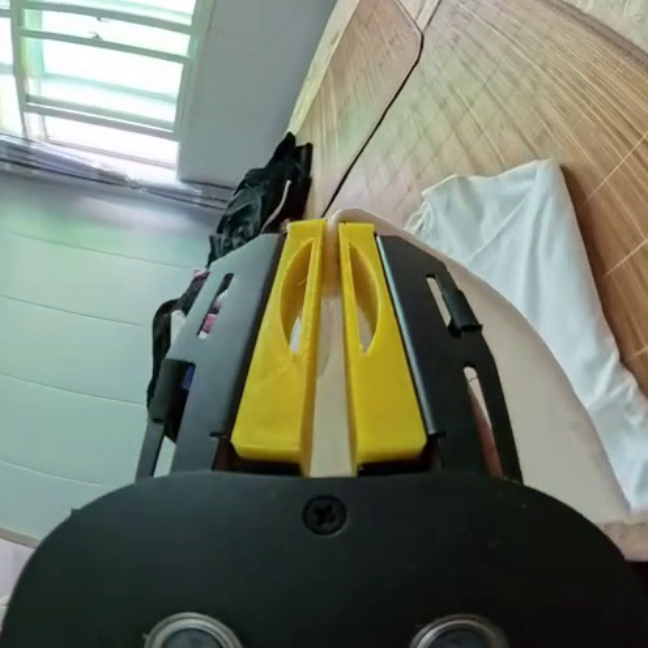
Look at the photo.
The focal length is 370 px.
> Give the depth of the point at column 52, row 302 relative to the camera. Give it in metres. Digits only.
2.19
> Estimate how far from the lens the point at column 67, row 286 is. Give it in metres. Digits only.
2.27
> does the camera sit more than 0.4 meters from the point at column 604, row 294
(yes/no)
No.
> The point at column 584, row 277 or the point at column 251, row 153, farther from camera?
point at column 251, row 153
> Would you say the point at column 210, row 135 is behind the point at column 477, row 457, depth-wise, from the camera's view? (yes/no)
Yes.
> So how far is the point at column 604, row 294 from the point at column 67, row 286? Give it in metres. Digits only.
2.92
> how far is the point at column 251, row 153 from the point at column 210, row 135 in real life
Give it in metres. Digits only.
0.33
